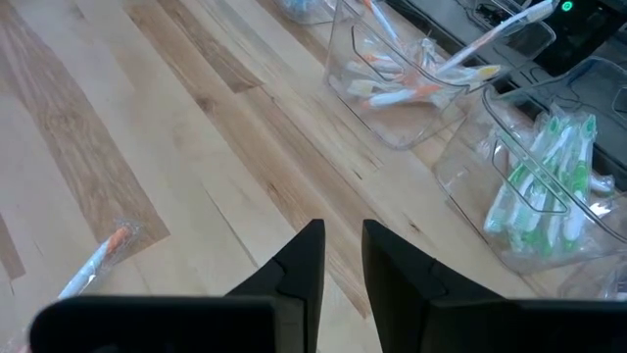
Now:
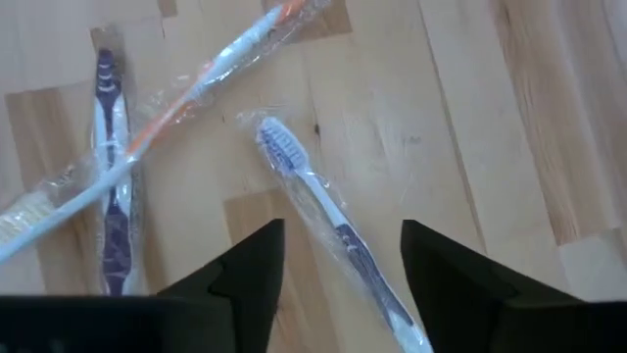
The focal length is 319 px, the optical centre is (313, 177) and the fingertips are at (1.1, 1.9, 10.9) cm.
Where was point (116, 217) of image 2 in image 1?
out of view
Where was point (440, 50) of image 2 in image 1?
[236, 223]
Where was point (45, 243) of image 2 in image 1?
out of view
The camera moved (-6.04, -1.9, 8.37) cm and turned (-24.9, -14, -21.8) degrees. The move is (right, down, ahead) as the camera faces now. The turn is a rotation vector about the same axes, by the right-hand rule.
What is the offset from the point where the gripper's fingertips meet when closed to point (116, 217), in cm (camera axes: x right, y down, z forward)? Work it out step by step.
Same point in image 1: out of view, so can't triangulate
Estimated depth ≈ 14.5 cm
Right of the camera = (x - centre x) · depth / focal length = (116 - 313) · 14.5 / 319 = -9.0 cm
Down from the camera = (y - centre y) · depth / focal length = (217 - 177) · 14.5 / 319 = 1.8 cm
Offset = (right, down, depth) - fingertips = (-9.0, 1.8, 14.5) - (1.1, 1.9, 10.9) = (-10.1, -0.1, 3.6) cm
Is that point where the fingertips would close? no
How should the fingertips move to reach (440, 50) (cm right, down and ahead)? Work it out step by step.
Same point in image 1: (236, 223)
Lens distortion: small
With the camera's turn undone = (236, 223) rotated by (24.9, 14, 21.8) degrees = (328, 67)
Disparity in x = 328 - 440 = -112 px
Pixels from centre = 328 - 313 = 15 px
Depth = (focal length · move right - pixels from centre · move ahead) / disparity = (319 · (-6.04) - 15 · 8.37) / (-112) = (-1926.76 - 125.55) / (-112) = -2052.31 / (-112) = 18.3 cm
Right of the camera = (x - centre x) · depth / focal length = (440 - 313) · 18.3 / 319 = 7.3 cm
Down from the camera = (y - centre y) · depth / focal length = (50 - 177) · 18.3 / 319 = -7.3 cm
Offset = (right, down, depth) - fingertips = (7.3, -7.3, 18.3) - (1.1, 1.9, 10.9) = (6.2, -9.2, 7.4) cm
Is that point where the fingertips would close? no
